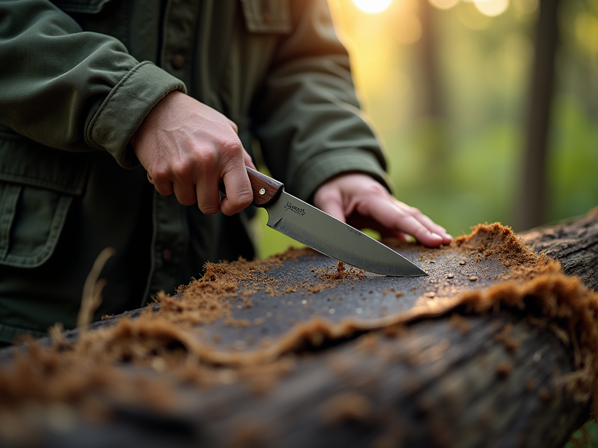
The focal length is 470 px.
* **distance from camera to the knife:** 42.2 cm
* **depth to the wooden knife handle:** 42.2 cm
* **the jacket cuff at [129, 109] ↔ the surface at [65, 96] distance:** 5.6 cm
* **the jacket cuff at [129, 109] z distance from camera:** 38.3 cm
